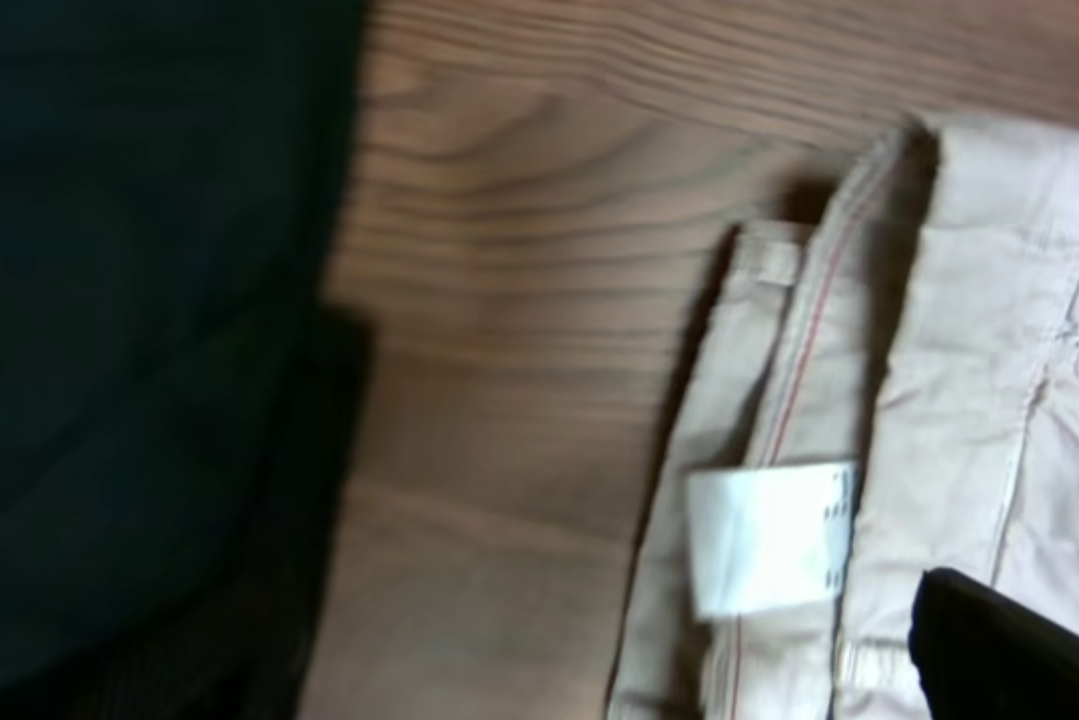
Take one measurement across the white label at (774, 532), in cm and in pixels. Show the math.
Real size ≈ 4.0 cm
Endpoints: (769, 467), (780, 609)
Apparent size = √((780 − 769)² + (609 − 467)²) = 142 px
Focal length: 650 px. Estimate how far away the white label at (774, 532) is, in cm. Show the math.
Depth = focal length × real size ÷ apparent size = 650 × 4.0 ÷ 142 = 18.3 cm
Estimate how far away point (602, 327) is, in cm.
19.3
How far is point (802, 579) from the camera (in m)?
0.176
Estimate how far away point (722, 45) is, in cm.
18.6
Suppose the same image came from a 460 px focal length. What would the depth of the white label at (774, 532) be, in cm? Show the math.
Depth = focal length × real size ÷ apparent size = 460 × 4.0 ÷ 142 = 13.0 cm
